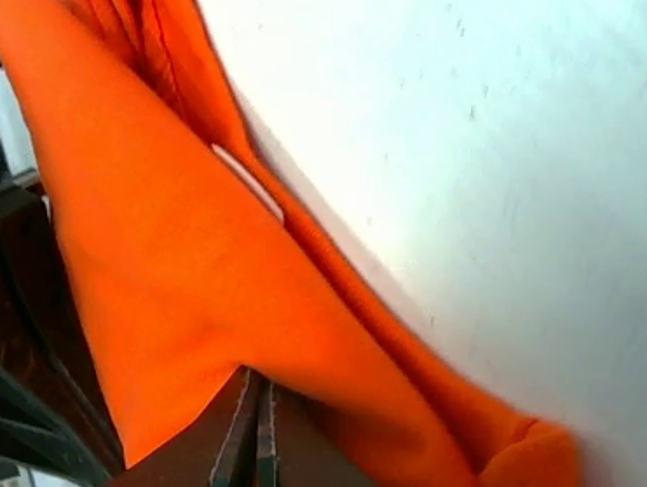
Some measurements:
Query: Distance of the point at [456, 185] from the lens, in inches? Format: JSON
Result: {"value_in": 3.9}
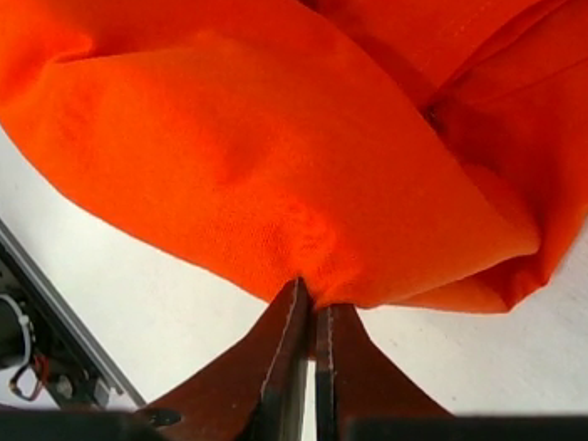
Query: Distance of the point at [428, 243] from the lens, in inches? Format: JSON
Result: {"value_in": 6.3}
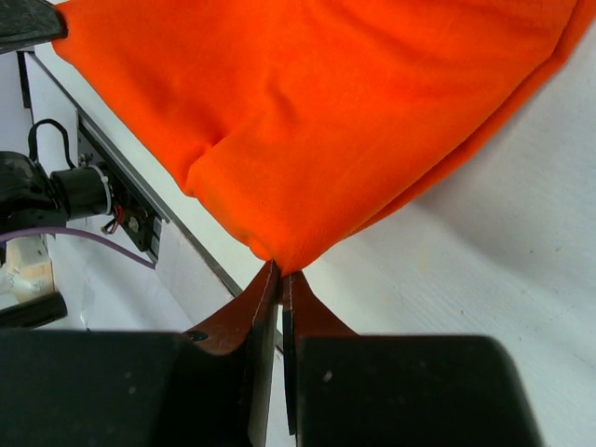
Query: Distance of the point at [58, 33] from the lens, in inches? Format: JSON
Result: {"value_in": 7.7}
